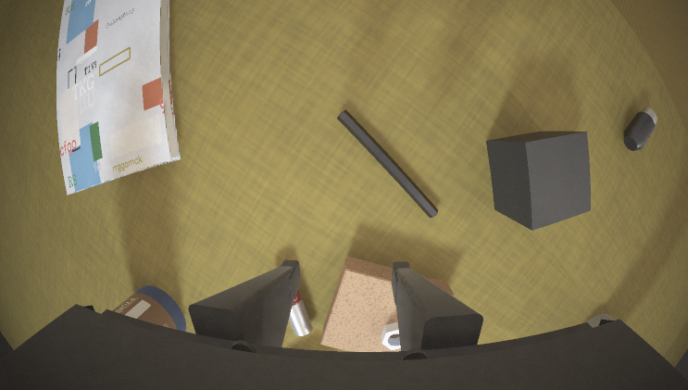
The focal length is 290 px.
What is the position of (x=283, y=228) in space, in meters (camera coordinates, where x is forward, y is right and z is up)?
(0.182, -0.039, -0.022)

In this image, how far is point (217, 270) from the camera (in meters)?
0.19

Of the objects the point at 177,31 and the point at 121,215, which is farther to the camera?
the point at 121,215

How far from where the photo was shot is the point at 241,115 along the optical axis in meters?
0.17

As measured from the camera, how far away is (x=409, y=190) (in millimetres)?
167

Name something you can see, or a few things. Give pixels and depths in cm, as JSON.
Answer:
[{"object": "book", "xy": [115, 80], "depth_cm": 15.4}, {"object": "block", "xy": [541, 176], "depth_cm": 12.2}, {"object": "box", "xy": [363, 308], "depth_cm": 16.8}, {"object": "nut", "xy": [391, 341], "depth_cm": 16.8}, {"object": "plug", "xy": [640, 130], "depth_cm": 13.6}]

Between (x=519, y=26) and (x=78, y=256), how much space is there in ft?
1.43

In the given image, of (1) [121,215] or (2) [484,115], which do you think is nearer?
(2) [484,115]

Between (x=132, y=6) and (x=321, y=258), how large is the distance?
241 millimetres

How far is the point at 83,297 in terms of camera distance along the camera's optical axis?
0.21 meters

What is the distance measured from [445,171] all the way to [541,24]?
0.452 feet

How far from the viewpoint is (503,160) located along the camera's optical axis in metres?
0.15

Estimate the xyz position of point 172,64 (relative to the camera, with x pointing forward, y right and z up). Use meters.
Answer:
(0.163, -0.122, 0.092)

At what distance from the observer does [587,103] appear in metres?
0.15

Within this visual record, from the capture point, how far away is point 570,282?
0.18 metres

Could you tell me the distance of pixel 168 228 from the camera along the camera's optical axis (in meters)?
0.19

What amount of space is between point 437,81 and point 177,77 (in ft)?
0.57
